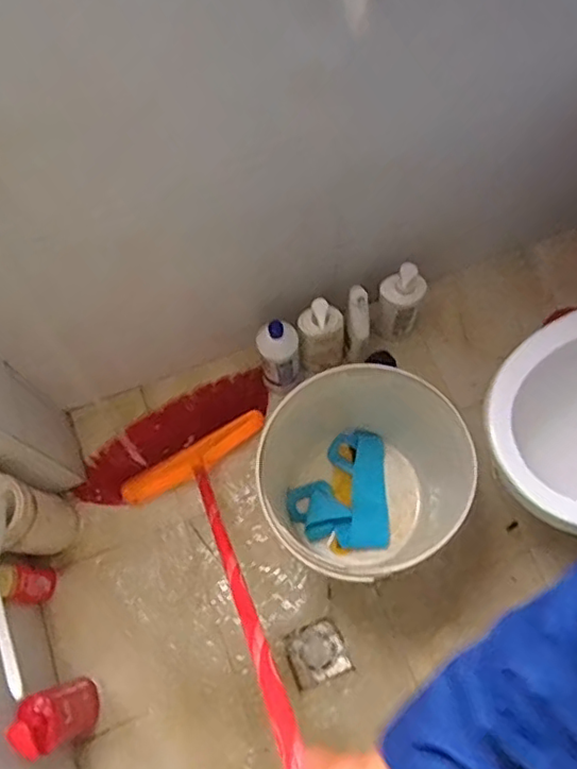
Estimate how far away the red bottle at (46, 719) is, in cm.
99.5
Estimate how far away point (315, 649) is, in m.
1.141
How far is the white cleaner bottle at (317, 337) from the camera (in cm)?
120.3
